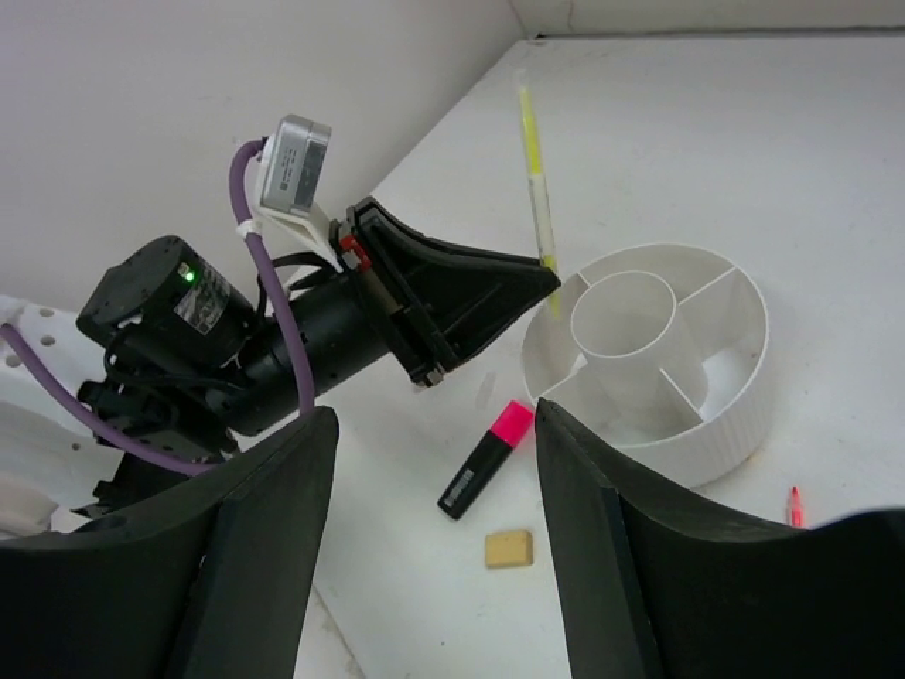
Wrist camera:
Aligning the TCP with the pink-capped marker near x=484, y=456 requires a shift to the right.
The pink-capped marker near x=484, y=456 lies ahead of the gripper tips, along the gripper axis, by 135 mm.
